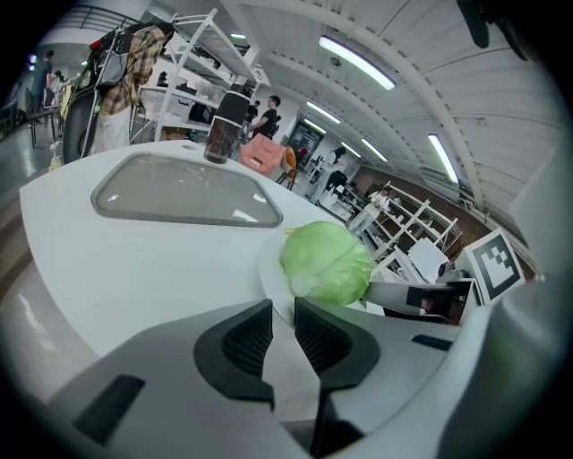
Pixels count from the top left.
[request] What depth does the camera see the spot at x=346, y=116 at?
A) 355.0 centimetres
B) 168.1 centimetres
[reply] A
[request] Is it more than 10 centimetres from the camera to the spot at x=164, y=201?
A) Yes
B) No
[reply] A
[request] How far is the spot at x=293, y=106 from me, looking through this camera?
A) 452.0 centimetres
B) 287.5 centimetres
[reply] A
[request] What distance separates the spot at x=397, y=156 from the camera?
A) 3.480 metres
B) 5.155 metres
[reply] A
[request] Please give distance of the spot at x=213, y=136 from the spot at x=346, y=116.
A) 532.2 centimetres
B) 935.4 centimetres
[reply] A
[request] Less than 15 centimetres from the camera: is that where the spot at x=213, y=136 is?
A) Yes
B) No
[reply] B
